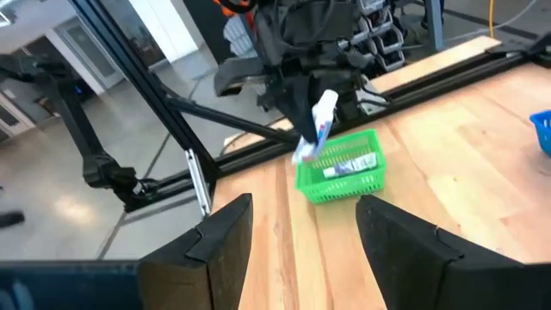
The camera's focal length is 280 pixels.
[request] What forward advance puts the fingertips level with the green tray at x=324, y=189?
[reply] 33.0 cm or so.
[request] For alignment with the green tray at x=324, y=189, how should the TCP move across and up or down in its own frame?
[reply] It's 6.9 cm right and 16.2 cm down.
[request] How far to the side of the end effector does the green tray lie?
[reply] Just about 6.9 cm right.
